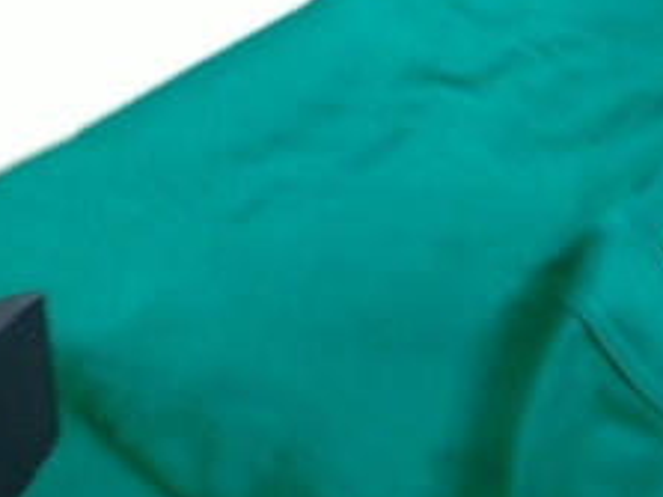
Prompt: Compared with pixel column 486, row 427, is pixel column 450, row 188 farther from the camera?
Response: yes

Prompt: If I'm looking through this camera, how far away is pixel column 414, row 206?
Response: 0.192 m

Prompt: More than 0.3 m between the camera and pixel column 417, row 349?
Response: no

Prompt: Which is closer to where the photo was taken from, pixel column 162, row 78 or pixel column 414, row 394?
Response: pixel column 414, row 394

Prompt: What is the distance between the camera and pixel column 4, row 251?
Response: 0.165 m

